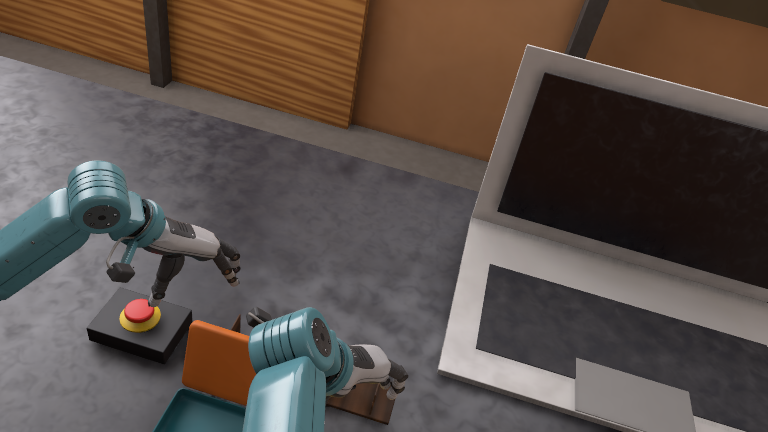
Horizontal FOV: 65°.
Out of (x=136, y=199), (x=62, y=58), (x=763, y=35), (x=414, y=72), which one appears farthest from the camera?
(x=62, y=58)

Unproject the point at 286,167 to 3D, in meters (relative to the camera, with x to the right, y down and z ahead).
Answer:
(-0.239, -0.119, 1.491)

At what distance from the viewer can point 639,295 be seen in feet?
4.37

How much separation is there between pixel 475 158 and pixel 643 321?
182.0 cm

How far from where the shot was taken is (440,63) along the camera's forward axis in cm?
275.4

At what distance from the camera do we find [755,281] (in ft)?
4.41

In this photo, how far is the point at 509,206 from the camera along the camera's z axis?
4.544ft

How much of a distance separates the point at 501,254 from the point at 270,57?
75.06 inches

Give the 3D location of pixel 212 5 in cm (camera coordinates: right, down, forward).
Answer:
(-78.5, -96.3, 278.3)

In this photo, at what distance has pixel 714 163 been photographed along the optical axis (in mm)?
1259

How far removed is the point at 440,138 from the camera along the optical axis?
9.822 feet

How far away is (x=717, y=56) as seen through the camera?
2.45 metres

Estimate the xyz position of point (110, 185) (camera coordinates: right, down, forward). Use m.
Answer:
(-0.323, -0.036, 0.718)

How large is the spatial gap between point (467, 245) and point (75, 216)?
856 mm

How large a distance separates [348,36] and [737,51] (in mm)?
1598

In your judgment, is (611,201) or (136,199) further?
(611,201)

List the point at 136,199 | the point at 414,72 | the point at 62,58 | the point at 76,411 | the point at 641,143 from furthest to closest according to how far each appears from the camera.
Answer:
the point at 62,58 > the point at 414,72 > the point at 641,143 > the point at 76,411 > the point at 136,199

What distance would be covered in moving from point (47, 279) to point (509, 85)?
2124 mm

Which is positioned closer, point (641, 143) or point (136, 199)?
point (136, 199)

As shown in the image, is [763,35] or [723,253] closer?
[723,253]

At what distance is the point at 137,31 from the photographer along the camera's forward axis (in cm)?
296.6

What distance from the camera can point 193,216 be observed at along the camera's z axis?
4.297 ft

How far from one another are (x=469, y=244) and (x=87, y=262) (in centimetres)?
78.7
